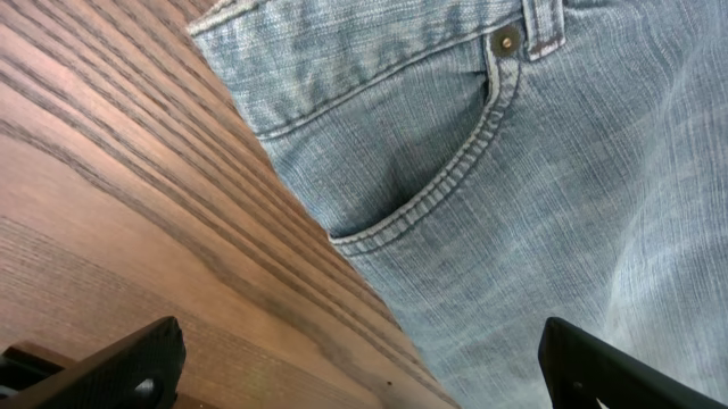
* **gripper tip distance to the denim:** 9.7 centimeters.
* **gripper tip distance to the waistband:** 9.5 centimeters.
